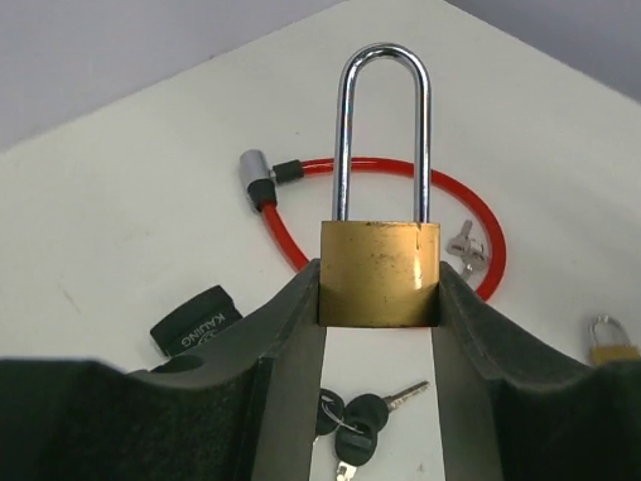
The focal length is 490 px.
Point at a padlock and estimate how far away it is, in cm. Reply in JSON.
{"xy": [380, 272], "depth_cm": 12.3}
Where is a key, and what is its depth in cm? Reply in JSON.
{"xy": [375, 408], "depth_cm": 32.8}
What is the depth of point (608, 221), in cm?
45.9
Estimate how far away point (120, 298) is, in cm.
37.1
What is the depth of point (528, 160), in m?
0.503
